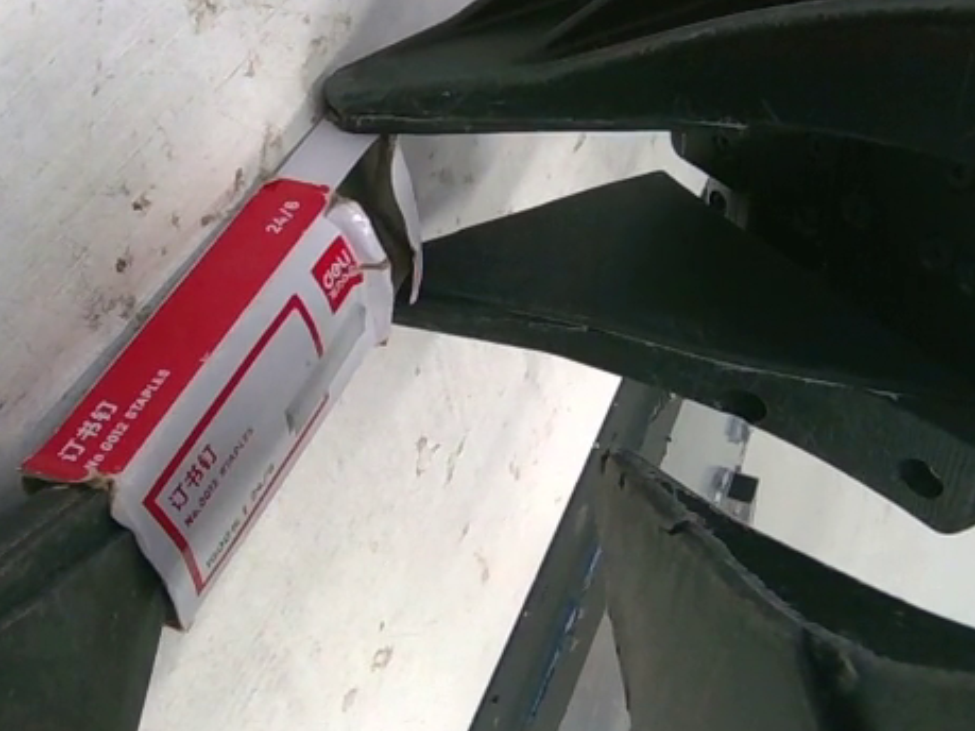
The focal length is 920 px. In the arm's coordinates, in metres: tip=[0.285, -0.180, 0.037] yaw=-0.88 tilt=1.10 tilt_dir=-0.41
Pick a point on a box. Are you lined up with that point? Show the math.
Box: pixel (185, 432)
Going straight down, the gripper lands at: (297, 435)
Error right in the image ~ -0.024 m
Error up in the image ~ 0.013 m
Image right, in the arm's axes = (cos(yaw), sin(yaw)) = (cos(-0.88), sin(-0.88)) = (0.637, -0.771)
Image up, in the arm's axes = (-sin(yaw), cos(yaw)) = (0.771, 0.637)
Move = error right * image right + error up * image up = -0.024 * (0.637, -0.771) + 0.013 * (0.771, 0.637) = (-0.005, 0.027) m
Target = tip + move = (0.285, -0.180) + (-0.005, 0.027) = (0.280, -0.153) m
Length of the move = sqrt((-0.005)**2 + 0.027**2) = 0.027 m
Lined up (within 0.02 m)? 0.027 >= 0.02, so no
